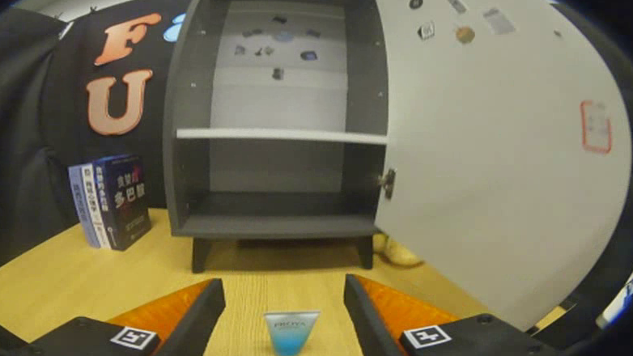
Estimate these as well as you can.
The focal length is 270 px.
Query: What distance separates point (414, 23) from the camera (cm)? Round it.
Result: 38
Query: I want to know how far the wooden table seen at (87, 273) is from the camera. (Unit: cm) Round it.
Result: 39
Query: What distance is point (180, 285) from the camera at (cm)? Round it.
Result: 43
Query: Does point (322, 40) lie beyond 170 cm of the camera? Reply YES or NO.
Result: NO
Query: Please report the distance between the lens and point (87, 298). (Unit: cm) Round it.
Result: 31
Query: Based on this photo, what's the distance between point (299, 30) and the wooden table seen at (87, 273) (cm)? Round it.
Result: 100
